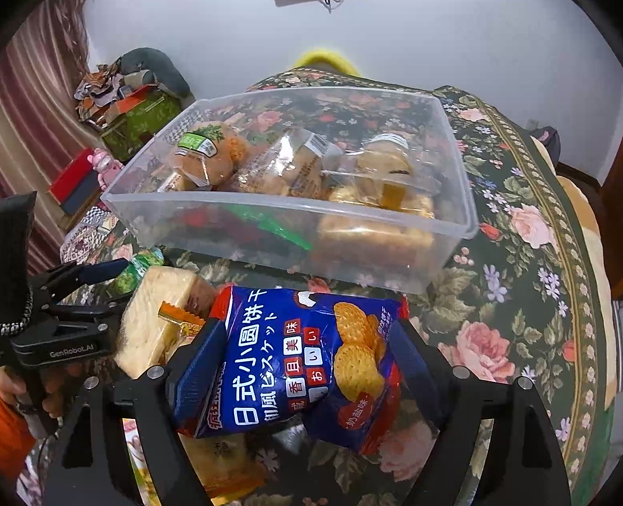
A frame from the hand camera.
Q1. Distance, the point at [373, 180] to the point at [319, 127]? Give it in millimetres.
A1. 137 millimetres

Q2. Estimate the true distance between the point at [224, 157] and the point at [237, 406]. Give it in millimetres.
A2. 141 millimetres

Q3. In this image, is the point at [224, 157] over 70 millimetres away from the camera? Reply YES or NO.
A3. YES

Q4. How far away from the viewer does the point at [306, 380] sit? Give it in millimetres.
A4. 84 millimetres

